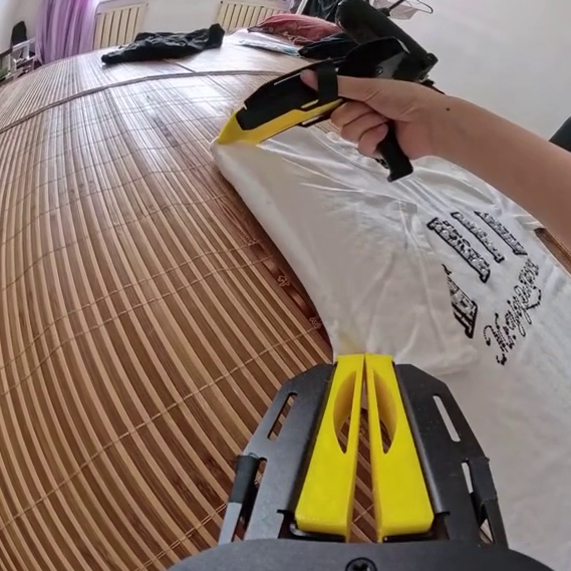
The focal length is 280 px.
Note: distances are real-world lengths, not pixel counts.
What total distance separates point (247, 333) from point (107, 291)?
18.6 centimetres

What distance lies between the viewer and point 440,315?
0.384 m

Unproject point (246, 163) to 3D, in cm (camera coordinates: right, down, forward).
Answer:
(-7.8, -22.4, 51.4)

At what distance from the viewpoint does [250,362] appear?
0.306 metres

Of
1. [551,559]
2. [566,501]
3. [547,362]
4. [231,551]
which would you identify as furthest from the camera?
[547,362]

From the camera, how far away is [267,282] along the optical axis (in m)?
0.383

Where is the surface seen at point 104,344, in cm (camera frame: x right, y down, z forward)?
(-20.4, 5.1, 28.6)

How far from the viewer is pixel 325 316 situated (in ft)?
1.158

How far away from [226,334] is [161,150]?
43.1 cm

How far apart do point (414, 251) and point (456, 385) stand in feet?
0.800

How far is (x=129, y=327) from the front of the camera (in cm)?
30.5

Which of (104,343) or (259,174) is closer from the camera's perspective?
(104,343)

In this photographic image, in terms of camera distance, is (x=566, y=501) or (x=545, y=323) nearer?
(x=566, y=501)

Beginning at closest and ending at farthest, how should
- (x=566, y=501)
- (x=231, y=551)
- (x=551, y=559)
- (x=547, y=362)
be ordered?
1. (x=231, y=551)
2. (x=551, y=559)
3. (x=566, y=501)
4. (x=547, y=362)

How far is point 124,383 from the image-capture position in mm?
264

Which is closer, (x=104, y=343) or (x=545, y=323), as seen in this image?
(x=104, y=343)

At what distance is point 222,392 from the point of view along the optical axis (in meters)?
0.279

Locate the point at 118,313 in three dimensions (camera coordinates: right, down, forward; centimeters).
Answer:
(-19.7, 2.2, 31.2)

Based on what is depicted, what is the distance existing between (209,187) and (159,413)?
365mm

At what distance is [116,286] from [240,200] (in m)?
0.236

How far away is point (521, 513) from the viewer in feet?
0.664

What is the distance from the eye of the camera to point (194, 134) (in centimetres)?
58.4

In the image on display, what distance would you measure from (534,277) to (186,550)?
3.041ft
